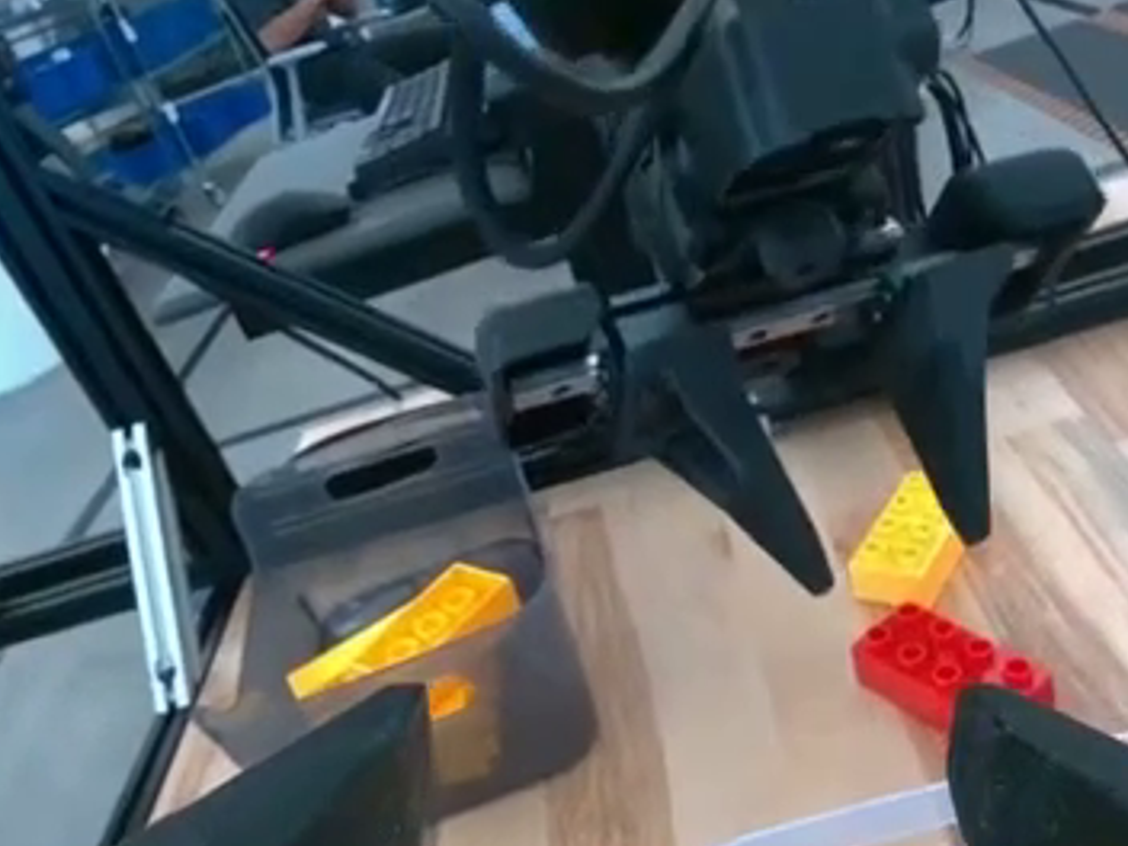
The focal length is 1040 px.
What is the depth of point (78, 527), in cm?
277.6
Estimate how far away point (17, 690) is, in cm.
222.9
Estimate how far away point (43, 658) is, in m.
2.31
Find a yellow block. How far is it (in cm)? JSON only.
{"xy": [908, 543], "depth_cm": 41.4}
